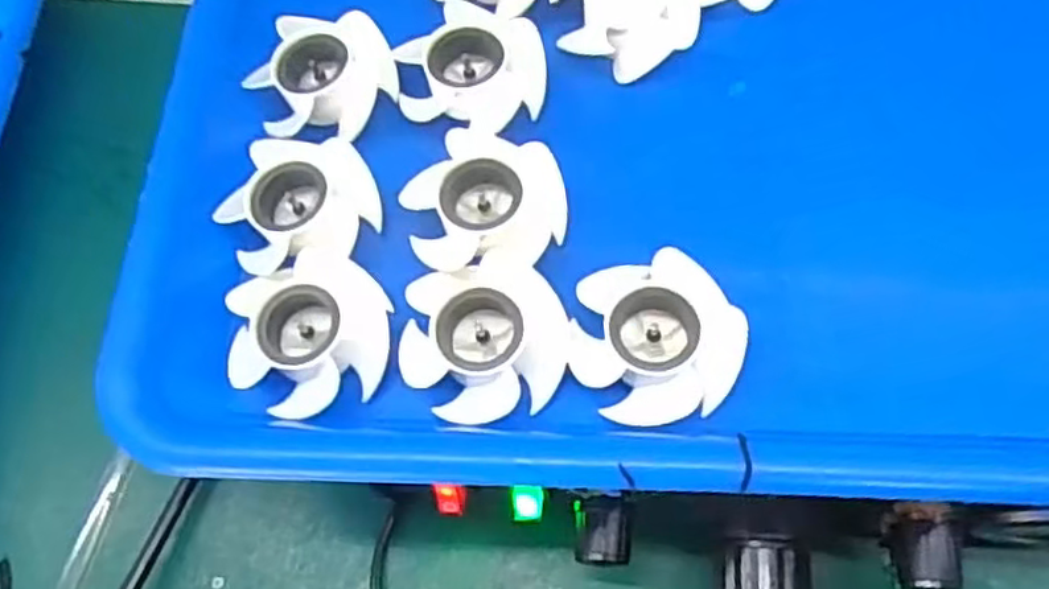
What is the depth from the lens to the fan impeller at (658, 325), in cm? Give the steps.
Edges: (659, 249), (658, 426)
Real size across the line of sight ~ 4.6 cm
Apparent size = sqrt((659 - 658)**2 + (426 - 249)**2) = 177 px
Focal length ~ 870 px
Distance = focal length * real size / apparent size = 870 * 4.6 / 177 = 22.6 cm
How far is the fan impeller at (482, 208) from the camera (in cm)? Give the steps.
Edges: (397, 200), (567, 200)
Real size across the line of sight ~ 4.7 cm
Apparent size = 567 - 397 = 170 px
Distance = focal length * real size / apparent size = 870 * 4.7 / 170 = 24.1 cm
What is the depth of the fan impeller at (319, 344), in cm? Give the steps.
Edges: (307, 247), (306, 419)
Real size across the line of sight ~ 4.6 cm
Apparent size = sqrt((307 - 306)**2 + (419 - 247)**2) = 172 px
Distance = focal length * real size / apparent size = 870 * 4.6 / 172 = 23.3 cm
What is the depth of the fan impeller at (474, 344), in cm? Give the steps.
Edges: (486, 252), (485, 424)
Real size across the line of sight ~ 4.5 cm
Apparent size = sqrt((486 - 485)**2 + (424 - 252)**2) = 172 px
Distance = focal length * real size / apparent size = 870 * 4.5 / 172 = 22.8 cm
